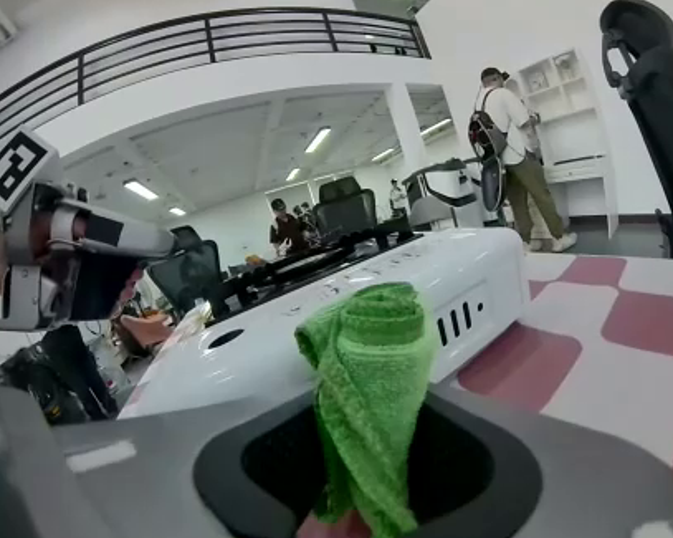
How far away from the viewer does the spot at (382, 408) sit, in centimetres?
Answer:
7.1 centimetres
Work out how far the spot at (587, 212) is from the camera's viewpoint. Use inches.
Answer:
74.0 inches
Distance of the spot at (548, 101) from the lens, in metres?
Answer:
1.737 metres
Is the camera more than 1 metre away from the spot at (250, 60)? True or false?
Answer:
True
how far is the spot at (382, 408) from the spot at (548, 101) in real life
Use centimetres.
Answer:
329.6 centimetres
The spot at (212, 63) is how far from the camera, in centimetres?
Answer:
205.2 centimetres
